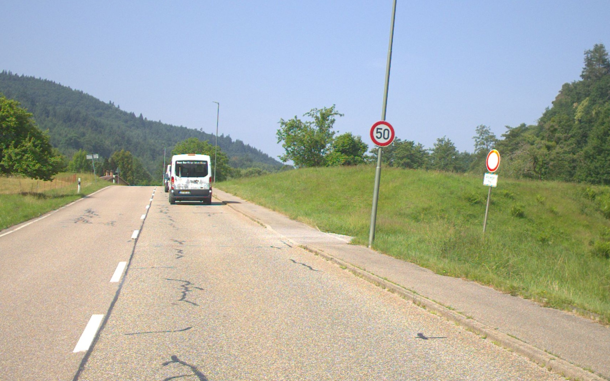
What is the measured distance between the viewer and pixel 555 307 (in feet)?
47.9

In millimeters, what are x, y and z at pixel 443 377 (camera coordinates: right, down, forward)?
(1079, 1449, 9589)

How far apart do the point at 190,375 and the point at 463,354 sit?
2623mm

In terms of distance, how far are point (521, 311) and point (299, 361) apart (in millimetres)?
4444

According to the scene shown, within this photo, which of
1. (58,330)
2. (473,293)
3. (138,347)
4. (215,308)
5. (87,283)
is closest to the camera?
(138,347)

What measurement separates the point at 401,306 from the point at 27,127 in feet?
187

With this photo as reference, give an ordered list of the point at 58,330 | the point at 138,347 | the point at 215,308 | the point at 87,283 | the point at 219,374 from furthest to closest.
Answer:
the point at 87,283
the point at 215,308
the point at 58,330
the point at 138,347
the point at 219,374

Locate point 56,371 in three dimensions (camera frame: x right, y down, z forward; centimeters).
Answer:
(-199, 144, 989)

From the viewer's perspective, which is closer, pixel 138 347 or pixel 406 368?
pixel 406 368

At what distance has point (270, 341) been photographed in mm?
11591

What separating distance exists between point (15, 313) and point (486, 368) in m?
6.24

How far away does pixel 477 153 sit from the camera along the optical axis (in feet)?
106

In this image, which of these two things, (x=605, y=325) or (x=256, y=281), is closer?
(x=605, y=325)

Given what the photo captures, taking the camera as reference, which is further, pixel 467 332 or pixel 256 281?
pixel 256 281

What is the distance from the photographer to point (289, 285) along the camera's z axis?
17.8 m

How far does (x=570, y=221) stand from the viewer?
198ft

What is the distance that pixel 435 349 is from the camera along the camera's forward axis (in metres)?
11.1

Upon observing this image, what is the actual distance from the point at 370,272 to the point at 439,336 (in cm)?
738

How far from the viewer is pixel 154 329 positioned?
12.4 meters

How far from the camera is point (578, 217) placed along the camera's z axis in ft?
202

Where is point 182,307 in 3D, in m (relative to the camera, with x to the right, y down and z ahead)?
(-1.45, 1.38, 14.57)

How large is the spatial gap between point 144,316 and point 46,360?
3.27 metres

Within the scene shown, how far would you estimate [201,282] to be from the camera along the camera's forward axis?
18063 mm
